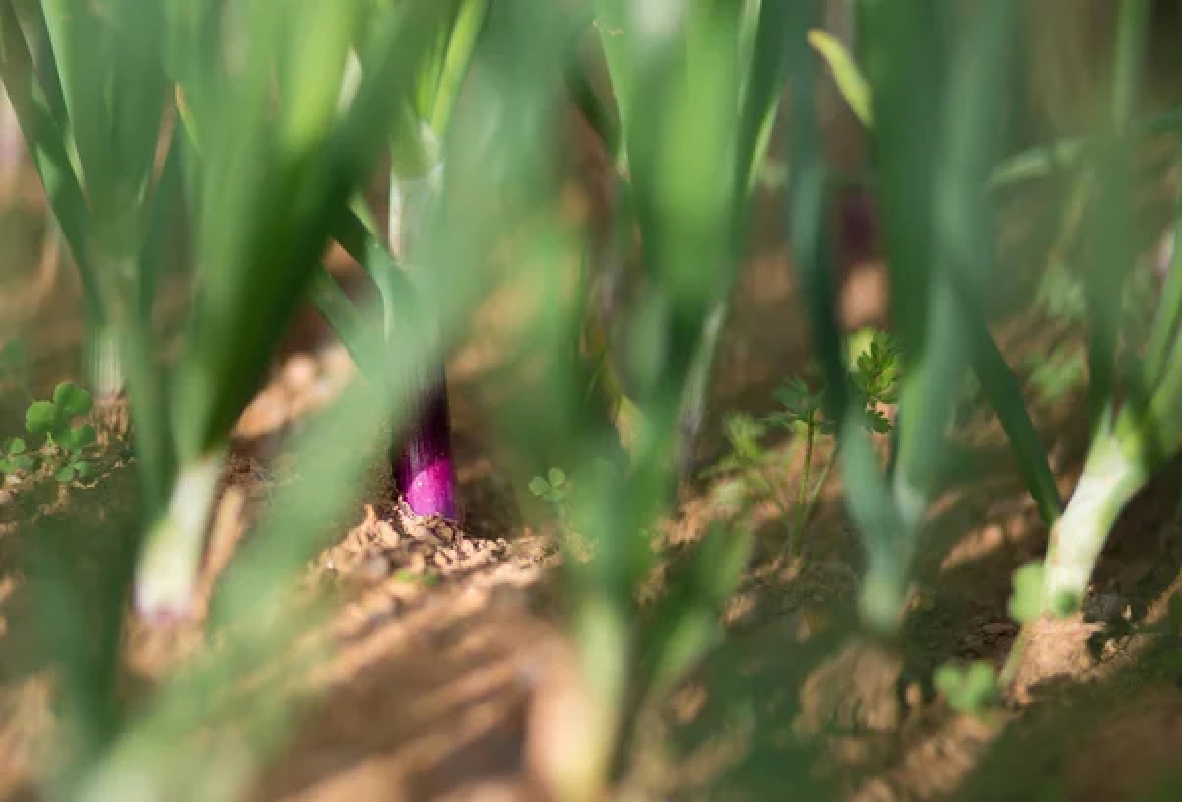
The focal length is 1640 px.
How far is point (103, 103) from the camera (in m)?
0.36
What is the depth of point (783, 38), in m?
0.38
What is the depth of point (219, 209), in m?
0.31
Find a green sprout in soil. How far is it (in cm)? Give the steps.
Pixel: (806, 432)
Endpoints: (733, 505), (897, 339)
Size in pixels = sqrt((897 - 733)^2 + (505 - 339)^2) = 233 px
Physical size: about 6.0 cm
Distance = focal length * physical size / size in pixels = 1640 * 6.0 / 233 = 42.2 cm
